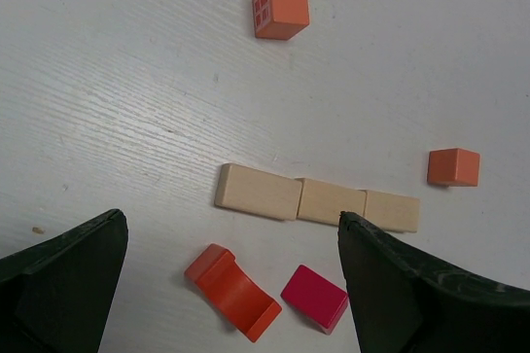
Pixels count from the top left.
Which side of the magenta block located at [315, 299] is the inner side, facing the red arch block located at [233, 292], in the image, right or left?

Left.

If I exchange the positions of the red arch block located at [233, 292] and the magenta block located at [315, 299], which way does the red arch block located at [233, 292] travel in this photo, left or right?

Right.

